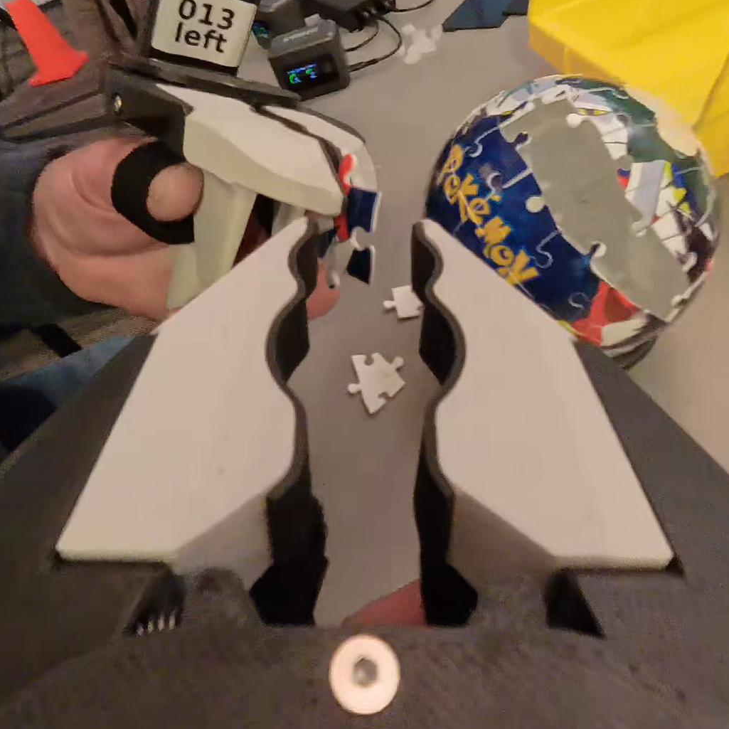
> In this image, is the spot at (65, 522) over 20 cm away from the camera?
[A] No
[B] Yes
[A] No
> Could you estimate how far the spot at (22, 488) is from the camera?
[A] 13 cm
[B] 7 cm
[C] 4 cm
[B] 7 cm
> What is the true 3D distance from the spot at (22, 488) to the spot at (442, 499)?
[A] 5 cm
[B] 11 cm
[A] 5 cm
> Need depth of the spot at (519, 469) from the camera.
[A] 8 cm
[B] 16 cm
[A] 8 cm
> Camera distance of the spot at (218, 469)?
[A] 16 cm
[B] 32 cm
[C] 8 cm
[C] 8 cm
